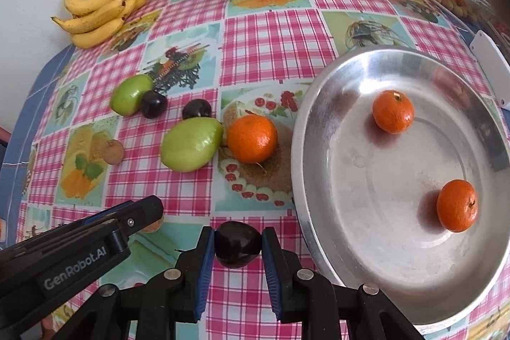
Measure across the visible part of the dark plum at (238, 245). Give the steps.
True size: about 2.6 cm
Endpoints: (238, 221), (238, 268)
Size in pixels = 268 - 221 = 47 px
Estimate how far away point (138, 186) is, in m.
0.199
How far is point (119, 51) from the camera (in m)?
0.290
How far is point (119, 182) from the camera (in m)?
0.207
